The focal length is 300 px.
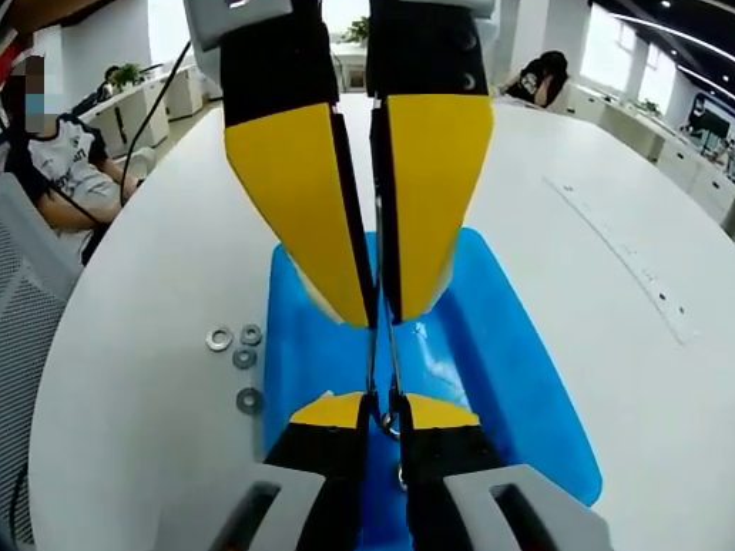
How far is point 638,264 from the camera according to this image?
23.1 cm

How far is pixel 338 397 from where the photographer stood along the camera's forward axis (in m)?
0.099

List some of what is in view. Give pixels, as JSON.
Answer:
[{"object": "tweezers", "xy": [371, 358]}]

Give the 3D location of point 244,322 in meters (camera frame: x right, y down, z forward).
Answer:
(-0.082, 0.032, 0.188)

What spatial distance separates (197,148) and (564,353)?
54.5 centimetres

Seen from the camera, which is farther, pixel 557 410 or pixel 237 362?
pixel 237 362

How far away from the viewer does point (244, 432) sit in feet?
0.452

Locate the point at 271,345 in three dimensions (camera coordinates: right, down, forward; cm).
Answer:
(-4.1, 3.0, 12.3)

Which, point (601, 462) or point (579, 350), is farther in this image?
point (579, 350)

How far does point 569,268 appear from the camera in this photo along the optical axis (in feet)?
0.747

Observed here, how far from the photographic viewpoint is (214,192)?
304 millimetres

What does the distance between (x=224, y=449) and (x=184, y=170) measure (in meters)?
0.376

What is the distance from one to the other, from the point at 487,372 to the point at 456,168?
138 millimetres

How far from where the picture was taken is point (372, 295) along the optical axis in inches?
2.57

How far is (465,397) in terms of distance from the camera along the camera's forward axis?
0.152m

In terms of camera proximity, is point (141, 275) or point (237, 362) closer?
point (237, 362)

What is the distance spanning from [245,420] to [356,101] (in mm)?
627

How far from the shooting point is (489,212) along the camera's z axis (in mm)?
282
